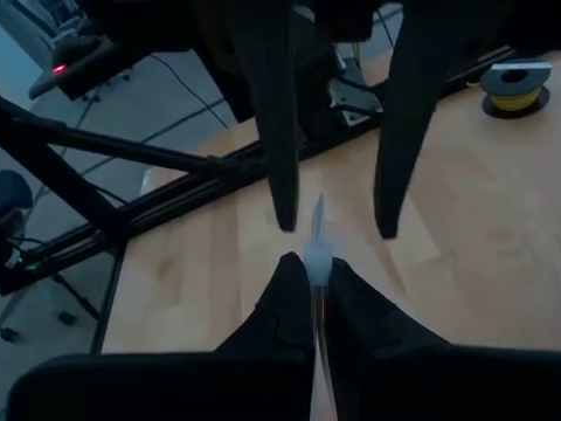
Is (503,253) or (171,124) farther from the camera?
(171,124)

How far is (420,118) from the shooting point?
0.337ft

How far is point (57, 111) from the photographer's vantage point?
3479 mm

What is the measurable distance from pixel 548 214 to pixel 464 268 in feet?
0.291

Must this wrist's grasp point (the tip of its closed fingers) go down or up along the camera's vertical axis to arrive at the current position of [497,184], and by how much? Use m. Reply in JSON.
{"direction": "up", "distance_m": 0.045}

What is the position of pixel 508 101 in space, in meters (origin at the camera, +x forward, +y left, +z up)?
(0.425, -0.256, 0.122)

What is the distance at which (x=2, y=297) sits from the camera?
204.9cm

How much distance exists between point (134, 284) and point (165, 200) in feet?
0.488

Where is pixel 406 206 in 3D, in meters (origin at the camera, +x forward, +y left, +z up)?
(0.416, -0.137, 0.004)

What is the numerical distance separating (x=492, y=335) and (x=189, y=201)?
0.433 meters

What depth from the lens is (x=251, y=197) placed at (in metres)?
0.544

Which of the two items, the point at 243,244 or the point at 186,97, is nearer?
the point at 243,244

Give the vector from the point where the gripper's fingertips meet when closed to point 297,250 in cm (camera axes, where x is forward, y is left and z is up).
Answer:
(33.2, -1.0, -2.8)

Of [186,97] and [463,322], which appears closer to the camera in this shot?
[463,322]

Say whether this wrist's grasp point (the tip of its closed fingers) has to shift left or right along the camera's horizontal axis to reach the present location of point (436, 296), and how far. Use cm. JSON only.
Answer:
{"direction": "right", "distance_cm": 12.9}

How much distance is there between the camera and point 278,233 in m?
0.474

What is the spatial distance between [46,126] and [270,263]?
13.21 inches

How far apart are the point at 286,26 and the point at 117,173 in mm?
2603

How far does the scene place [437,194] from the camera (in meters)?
0.407

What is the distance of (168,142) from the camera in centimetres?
246.9

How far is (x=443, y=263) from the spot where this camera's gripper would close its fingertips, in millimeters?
284

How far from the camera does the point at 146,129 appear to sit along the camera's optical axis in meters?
2.779

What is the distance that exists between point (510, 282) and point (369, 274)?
12.0cm

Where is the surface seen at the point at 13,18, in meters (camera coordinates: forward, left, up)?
(3.849, 2.754, 1.980)

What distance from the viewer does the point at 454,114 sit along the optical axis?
476 millimetres

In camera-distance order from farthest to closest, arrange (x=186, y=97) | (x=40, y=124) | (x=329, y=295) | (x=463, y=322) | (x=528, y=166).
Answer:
1. (x=186, y=97)
2. (x=40, y=124)
3. (x=528, y=166)
4. (x=463, y=322)
5. (x=329, y=295)

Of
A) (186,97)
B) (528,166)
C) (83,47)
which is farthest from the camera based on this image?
(186,97)
